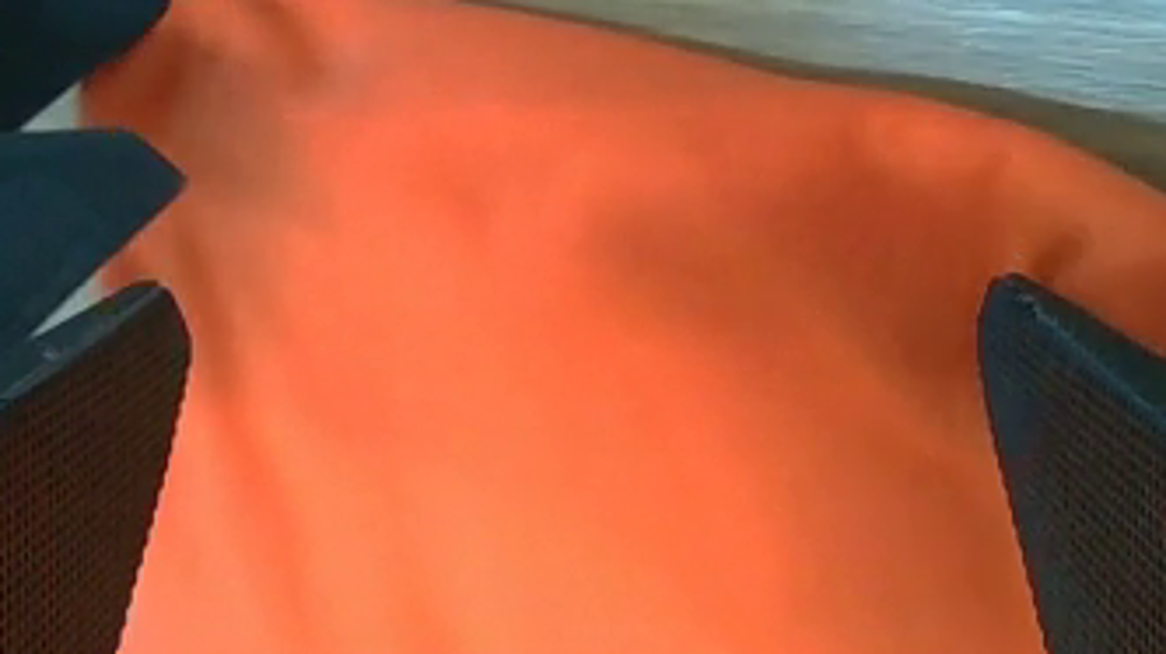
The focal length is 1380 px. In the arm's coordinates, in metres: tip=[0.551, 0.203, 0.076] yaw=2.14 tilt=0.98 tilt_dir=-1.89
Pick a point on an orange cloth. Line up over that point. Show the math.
Orange cloth: pixel (586, 610)
Where the gripper would land: (767, 247)
Gap right in the picture ≈ -0.028 m
Gap up in the picture ≈ -0.058 m
Picture right, in the arm's axes = (cos(yaw), sin(yaw)) = (cos(2.14), sin(2.14)) = (-0.539, 0.842)
Picture up, in the arm's axes = (-sin(yaw), cos(yaw)) = (-0.842, -0.539)
Move = gap right × picture right + gap up × picture up = -0.028 × (-0.539, 0.842) + (-0.058) × (-0.842, -0.539) = (0.064, 0.008) m
New position = tip + move = (0.551, 0.203) + (0.064, 0.008) = (0.615, 0.211) m
Distance to move = √(0.064² + 0.008²) = 0.064 m
Lined up before the move (within 0.02 m)? 0.064 ≥ 0.02, so no
